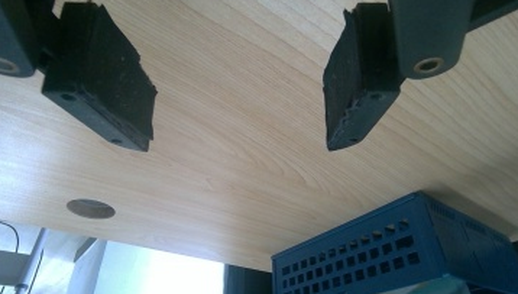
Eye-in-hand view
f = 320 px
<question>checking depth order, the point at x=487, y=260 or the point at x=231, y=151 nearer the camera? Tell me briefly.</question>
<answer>Going with the point at x=231, y=151.</answer>
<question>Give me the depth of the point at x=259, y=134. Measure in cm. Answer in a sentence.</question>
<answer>The camera is 25.7 cm from the point at x=259, y=134.</answer>
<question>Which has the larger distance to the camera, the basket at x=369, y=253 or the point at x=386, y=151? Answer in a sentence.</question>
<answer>The basket at x=369, y=253 is the more distant one.</answer>
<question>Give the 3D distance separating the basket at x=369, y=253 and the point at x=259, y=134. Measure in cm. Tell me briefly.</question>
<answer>About 21.2 cm, straight-line.</answer>
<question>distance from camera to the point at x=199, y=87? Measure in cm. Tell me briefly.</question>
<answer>Around 21.7 cm.</answer>
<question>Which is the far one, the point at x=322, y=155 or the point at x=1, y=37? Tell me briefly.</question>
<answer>The point at x=322, y=155, by depth.</answer>
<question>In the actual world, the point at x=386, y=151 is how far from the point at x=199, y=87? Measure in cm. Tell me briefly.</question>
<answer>17.4 cm or so.</answer>
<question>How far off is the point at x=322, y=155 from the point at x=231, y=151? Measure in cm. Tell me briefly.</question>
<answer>About 8.1 cm apart.</answer>
